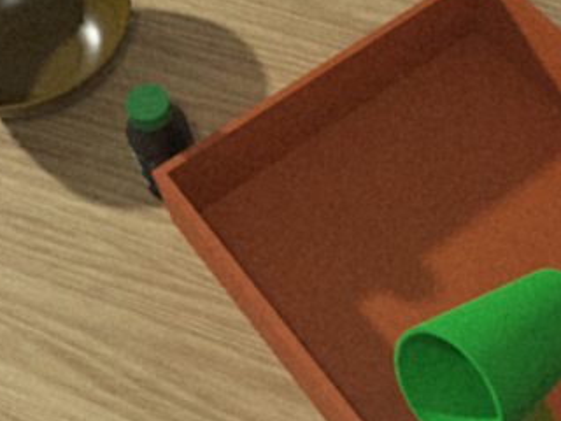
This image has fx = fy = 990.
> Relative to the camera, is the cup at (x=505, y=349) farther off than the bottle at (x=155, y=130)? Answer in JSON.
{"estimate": false}
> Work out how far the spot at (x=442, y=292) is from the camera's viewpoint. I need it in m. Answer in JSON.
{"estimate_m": 0.696}
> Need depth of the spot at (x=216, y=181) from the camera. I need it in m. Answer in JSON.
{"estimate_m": 0.729}
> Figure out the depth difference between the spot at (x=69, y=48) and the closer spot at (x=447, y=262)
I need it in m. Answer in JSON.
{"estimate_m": 0.126}
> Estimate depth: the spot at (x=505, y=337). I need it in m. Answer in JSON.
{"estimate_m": 0.533}
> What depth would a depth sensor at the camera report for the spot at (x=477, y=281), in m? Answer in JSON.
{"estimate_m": 0.697}
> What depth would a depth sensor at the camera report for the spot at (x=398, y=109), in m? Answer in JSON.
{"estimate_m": 0.774}
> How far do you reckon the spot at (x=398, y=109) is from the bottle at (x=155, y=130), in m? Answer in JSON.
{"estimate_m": 0.202}
